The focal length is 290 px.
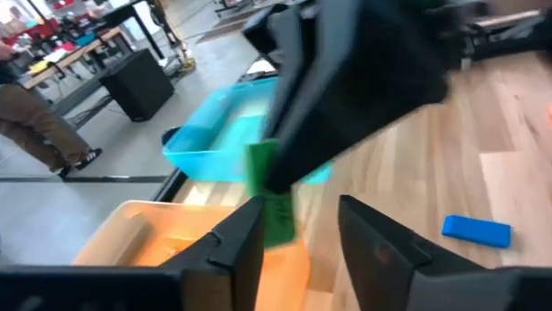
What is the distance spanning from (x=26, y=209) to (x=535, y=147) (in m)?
3.555

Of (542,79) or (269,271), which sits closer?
(269,271)

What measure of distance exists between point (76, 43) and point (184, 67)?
1.251m

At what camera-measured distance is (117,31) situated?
338.4cm

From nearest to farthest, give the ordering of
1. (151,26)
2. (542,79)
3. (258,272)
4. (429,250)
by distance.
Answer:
(429,250) → (258,272) → (542,79) → (151,26)

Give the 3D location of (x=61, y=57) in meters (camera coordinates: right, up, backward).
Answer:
(-1.982, 0.908, -2.721)

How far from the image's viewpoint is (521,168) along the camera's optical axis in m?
0.278

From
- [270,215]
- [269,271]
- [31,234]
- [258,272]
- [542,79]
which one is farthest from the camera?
[31,234]

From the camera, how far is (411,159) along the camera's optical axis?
339mm

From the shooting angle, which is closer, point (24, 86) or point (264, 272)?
point (264, 272)

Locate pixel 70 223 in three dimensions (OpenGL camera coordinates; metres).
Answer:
(-1.563, -0.518, -2.215)

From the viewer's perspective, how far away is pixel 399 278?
6.4 cm

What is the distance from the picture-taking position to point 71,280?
1.35 inches

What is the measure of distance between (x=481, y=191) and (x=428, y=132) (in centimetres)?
10.6

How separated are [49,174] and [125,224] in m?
3.554

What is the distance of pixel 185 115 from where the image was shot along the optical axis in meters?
2.931

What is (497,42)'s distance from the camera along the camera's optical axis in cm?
41.7

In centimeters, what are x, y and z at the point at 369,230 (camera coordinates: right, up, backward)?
(2.5, -2.0, -7.8)

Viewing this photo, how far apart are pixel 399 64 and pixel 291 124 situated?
42 millimetres

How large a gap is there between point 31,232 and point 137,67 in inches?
69.75

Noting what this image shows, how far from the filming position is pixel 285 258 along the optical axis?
301 millimetres

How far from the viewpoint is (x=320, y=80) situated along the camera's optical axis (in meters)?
0.102

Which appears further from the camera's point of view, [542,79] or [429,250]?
[542,79]
